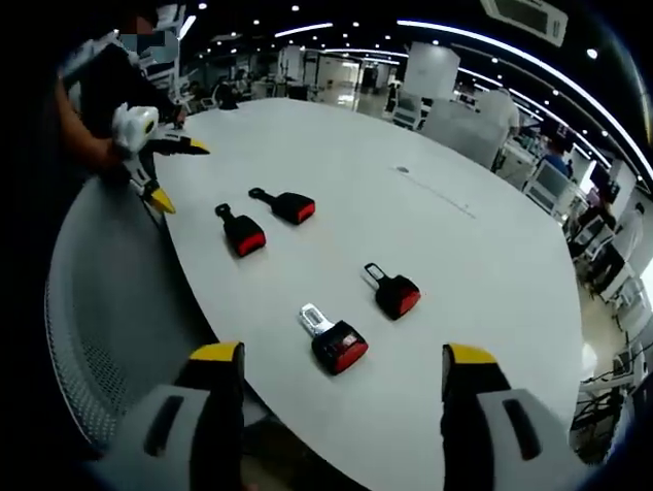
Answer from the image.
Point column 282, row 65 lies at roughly 412 centimeters from the camera.
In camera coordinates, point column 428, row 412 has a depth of 17 centimeters.
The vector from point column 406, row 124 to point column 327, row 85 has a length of 326 centimeters.
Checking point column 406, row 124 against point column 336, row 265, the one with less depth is point column 336, row 265.
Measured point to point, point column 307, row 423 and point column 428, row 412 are 14 centimeters apart.
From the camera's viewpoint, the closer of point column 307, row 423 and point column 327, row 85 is point column 307, row 423.
